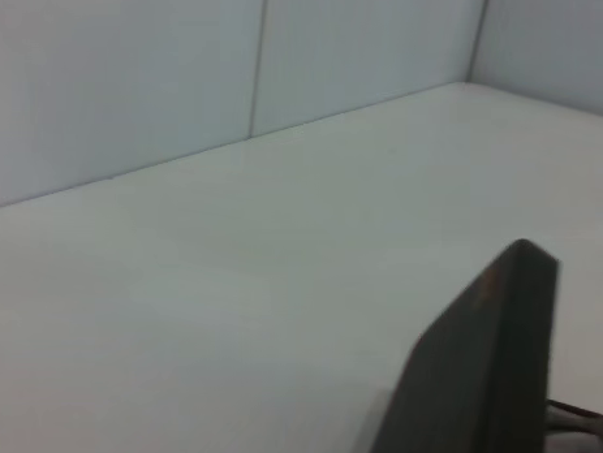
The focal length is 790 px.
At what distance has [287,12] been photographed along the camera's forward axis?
0.581 m

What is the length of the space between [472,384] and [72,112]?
1.021 ft

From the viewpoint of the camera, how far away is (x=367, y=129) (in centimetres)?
67.8

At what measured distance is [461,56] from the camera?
2.906ft

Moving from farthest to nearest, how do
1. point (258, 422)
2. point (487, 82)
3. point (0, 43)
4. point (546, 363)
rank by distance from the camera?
point (487, 82) → point (0, 43) → point (258, 422) → point (546, 363)

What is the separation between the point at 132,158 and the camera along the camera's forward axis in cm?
49.9

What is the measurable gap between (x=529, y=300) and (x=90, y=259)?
228 millimetres

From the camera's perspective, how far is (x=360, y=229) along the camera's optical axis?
479 millimetres

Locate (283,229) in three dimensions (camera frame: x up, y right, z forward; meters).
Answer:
(-0.002, -0.011, 0.462)

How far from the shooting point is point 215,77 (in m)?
0.539

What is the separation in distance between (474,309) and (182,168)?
305 mm

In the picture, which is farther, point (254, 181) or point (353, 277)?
point (254, 181)

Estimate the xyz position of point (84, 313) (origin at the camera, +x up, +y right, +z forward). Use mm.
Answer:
(-38, -96, 347)

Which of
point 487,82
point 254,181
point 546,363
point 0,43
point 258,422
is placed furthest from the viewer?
point 487,82

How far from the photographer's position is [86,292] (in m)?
0.363

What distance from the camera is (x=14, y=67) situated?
1.311 ft

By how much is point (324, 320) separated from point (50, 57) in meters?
0.201

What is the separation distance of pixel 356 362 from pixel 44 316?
136mm

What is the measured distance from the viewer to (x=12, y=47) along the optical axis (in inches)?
15.54

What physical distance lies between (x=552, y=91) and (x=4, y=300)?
0.682m

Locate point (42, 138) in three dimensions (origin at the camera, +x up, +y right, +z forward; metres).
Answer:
(0.049, -0.143, 0.432)

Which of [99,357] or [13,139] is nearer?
[99,357]
